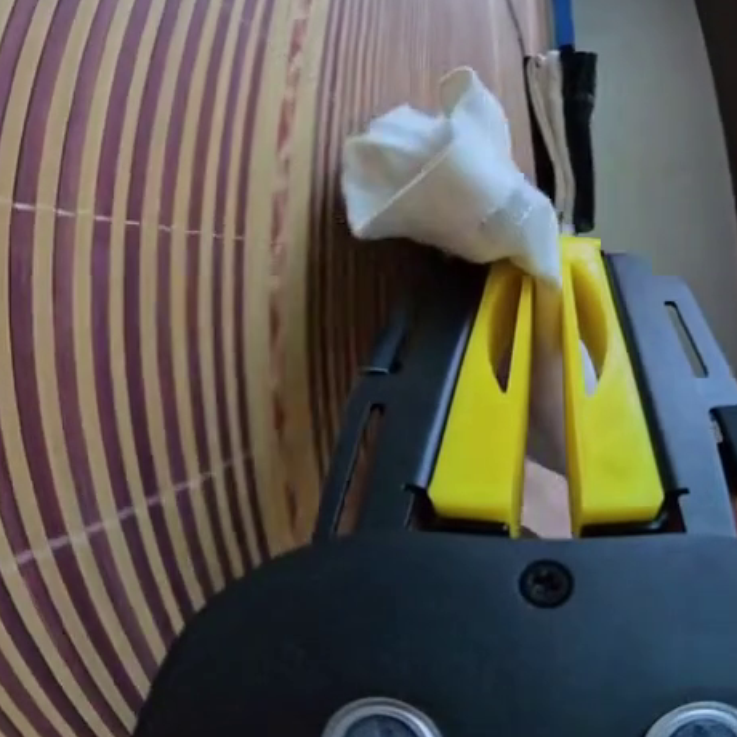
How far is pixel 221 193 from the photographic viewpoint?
152 millimetres

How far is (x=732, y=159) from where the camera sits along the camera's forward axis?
1.129 m

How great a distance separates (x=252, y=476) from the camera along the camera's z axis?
18.1 centimetres

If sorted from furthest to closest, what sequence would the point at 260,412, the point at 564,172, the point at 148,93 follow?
the point at 564,172, the point at 260,412, the point at 148,93

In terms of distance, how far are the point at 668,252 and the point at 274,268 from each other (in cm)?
170.9

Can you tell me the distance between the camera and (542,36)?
3.564 ft

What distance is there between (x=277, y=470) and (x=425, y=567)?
0.145 m

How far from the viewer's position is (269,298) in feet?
0.615

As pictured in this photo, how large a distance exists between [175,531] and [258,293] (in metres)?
0.091

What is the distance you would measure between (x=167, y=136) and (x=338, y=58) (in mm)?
124

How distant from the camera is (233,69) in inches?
5.54

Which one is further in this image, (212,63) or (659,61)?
(659,61)

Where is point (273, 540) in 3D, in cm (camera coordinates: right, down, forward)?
(-4.2, 7.1, 18.9)

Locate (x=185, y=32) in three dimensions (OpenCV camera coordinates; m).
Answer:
(-0.069, -0.098, 0.117)

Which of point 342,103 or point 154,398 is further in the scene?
point 342,103

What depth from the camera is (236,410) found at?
0.173 meters

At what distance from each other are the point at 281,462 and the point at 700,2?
2.061 m

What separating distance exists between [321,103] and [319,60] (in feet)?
0.071

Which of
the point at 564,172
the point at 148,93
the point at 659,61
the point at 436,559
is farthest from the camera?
the point at 659,61

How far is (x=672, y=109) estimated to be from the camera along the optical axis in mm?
1240

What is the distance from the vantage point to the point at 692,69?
1.148 m

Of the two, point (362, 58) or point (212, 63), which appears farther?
point (362, 58)

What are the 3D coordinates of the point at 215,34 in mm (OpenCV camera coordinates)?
(-63, -106, 128)
